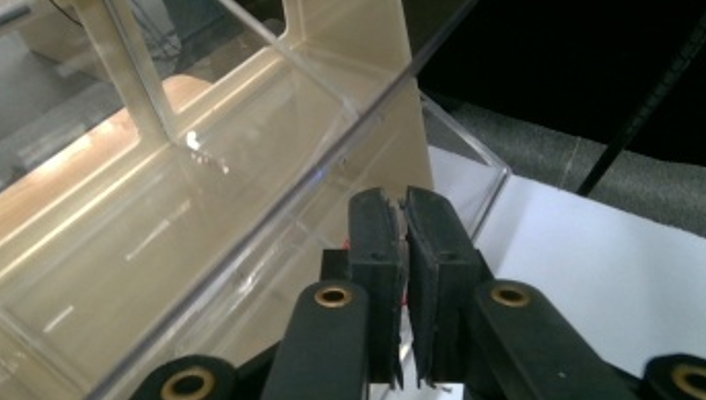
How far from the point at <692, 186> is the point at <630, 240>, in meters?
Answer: about 1.124 meters
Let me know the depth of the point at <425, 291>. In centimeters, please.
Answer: about 8.2 centimeters
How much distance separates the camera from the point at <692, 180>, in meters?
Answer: about 1.236 meters
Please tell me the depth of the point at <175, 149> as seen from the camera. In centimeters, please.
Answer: about 25.2 centimeters
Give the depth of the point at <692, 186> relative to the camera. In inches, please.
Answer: about 48.1 inches
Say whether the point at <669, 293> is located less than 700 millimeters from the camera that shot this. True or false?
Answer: true
